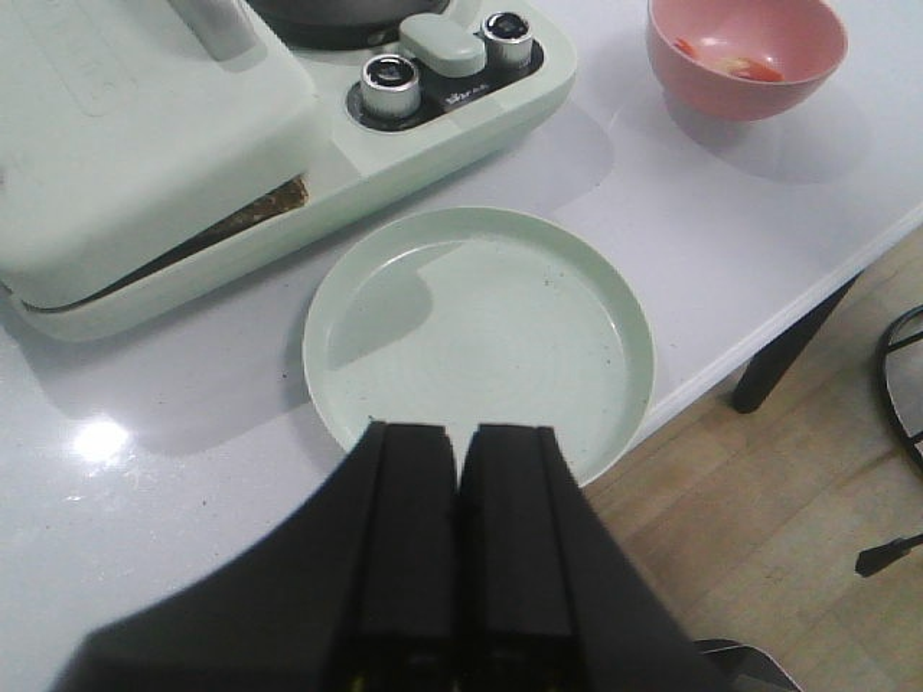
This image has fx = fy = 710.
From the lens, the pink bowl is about 53.0 centimeters away.
